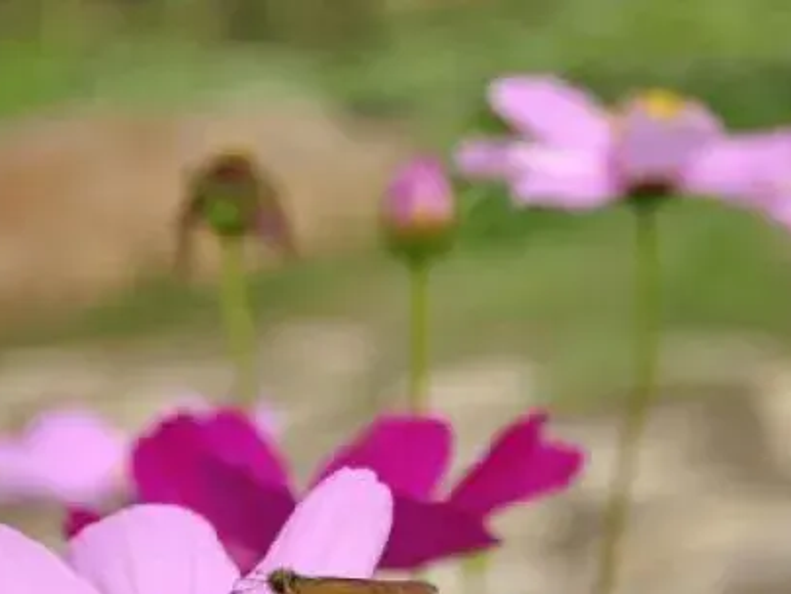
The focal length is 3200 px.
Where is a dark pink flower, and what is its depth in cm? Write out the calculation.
Position in the image: (389, 448)
Endpoints: (131, 471), (569, 483)
Apparent size = sqrt((569 - 131)^2 + (483 - 471)^2) = 438 px
True size: about 5.2 cm
Distance from the camera = focal length * true size / apparent size = 3200 * 5.2 / 438 = 38.0 cm
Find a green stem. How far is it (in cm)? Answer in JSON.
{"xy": [635, 403], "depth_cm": 55.5}
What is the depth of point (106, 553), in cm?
34.8
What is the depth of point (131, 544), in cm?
34.7
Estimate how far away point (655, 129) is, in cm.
54.4
